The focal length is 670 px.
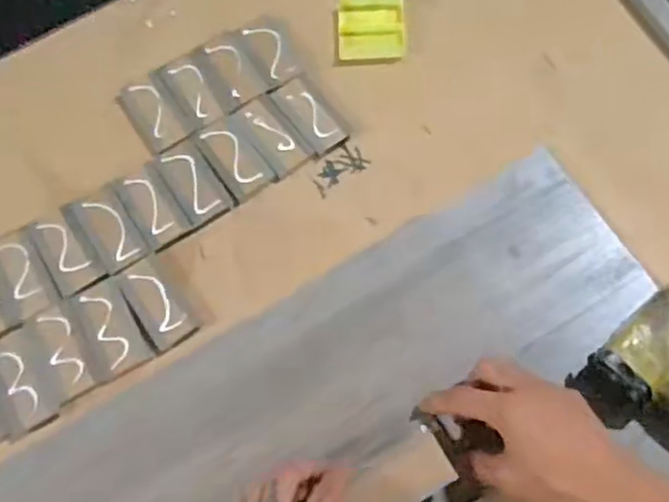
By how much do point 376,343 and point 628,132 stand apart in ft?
0.987

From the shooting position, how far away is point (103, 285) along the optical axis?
1.895 ft

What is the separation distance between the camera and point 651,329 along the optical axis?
0.496 metres

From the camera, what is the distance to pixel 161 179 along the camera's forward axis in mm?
609

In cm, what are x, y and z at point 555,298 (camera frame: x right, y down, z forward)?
(18.7, 4.0, 56.6)

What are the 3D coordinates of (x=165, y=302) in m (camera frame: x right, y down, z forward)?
(-0.141, 0.043, 0.569)

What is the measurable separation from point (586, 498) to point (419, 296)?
228 millimetres

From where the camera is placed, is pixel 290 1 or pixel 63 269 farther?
pixel 290 1

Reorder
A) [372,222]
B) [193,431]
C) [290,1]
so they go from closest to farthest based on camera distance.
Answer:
[193,431] < [372,222] < [290,1]

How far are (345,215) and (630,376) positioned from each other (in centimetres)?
26.8

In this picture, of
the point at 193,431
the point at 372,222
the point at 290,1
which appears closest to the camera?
the point at 193,431

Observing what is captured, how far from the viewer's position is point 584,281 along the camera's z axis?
1.844 ft

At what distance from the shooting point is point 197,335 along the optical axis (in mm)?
566

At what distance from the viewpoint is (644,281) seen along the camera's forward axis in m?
0.548

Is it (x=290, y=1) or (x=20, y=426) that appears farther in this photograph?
(x=290, y=1)

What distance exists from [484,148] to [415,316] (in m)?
0.170

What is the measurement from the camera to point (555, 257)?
572mm

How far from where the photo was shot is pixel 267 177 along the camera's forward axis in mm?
605

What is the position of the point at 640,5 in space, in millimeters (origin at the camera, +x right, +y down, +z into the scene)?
(295, -237, 641)

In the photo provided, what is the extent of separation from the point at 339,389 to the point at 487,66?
1.088ft

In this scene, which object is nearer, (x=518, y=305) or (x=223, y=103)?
(x=518, y=305)

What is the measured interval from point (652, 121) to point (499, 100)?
139mm

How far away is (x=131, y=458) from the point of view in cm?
52.0
